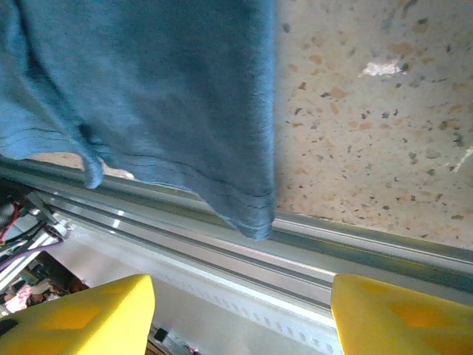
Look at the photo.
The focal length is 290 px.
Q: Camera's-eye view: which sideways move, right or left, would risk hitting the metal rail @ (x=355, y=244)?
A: right
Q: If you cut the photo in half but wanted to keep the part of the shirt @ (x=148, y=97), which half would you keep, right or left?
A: left
